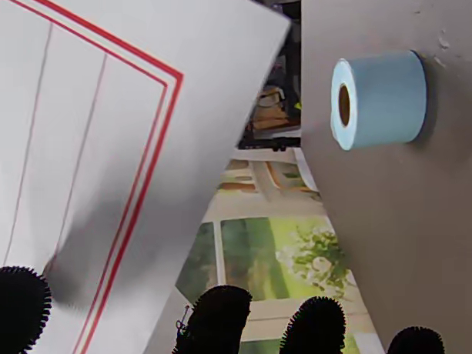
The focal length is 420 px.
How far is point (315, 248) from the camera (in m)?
0.74
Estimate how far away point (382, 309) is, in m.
0.55
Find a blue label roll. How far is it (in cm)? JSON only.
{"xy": [377, 101], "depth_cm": 37.0}
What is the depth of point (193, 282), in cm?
67.6
